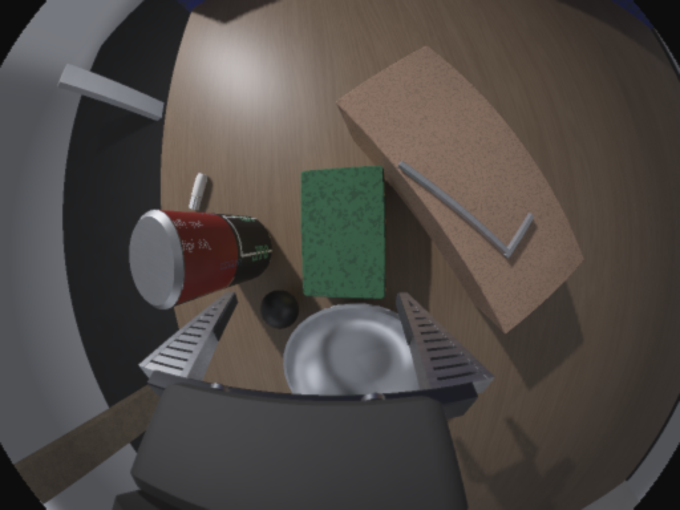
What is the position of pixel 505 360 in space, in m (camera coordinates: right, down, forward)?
(0.173, 0.110, 0.194)

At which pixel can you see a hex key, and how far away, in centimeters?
[466, 214], 12.1 centimeters

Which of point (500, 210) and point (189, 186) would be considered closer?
point (500, 210)

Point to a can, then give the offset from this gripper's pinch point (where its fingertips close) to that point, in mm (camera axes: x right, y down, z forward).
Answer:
[195, 254], offset (-77, -18, 36)

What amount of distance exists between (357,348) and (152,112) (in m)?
1.938

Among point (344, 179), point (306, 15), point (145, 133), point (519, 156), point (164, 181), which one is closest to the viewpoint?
point (519, 156)

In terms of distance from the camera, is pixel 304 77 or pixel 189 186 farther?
pixel 189 186

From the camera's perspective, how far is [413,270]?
0.207 m

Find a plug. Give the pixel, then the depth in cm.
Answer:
(198, 191), 23.6 cm

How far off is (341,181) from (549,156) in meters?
0.216

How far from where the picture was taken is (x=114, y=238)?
143.7cm

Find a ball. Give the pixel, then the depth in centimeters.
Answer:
(279, 310), 20.0 centimeters

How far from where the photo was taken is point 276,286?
0.777 ft

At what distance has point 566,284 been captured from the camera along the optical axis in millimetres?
173

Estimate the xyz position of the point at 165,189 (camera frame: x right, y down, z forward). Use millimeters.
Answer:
(-239, -90, 262)

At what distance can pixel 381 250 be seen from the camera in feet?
0.571

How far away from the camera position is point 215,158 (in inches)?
9.44

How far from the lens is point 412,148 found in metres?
0.128

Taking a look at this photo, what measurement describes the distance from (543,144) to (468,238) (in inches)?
6.79

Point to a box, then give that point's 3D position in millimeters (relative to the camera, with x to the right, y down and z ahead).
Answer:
(473, 173), at (79, -48, 122)

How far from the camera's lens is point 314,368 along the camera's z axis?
225mm

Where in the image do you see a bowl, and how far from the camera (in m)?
(349,352), 0.223 m

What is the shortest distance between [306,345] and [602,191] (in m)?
0.373
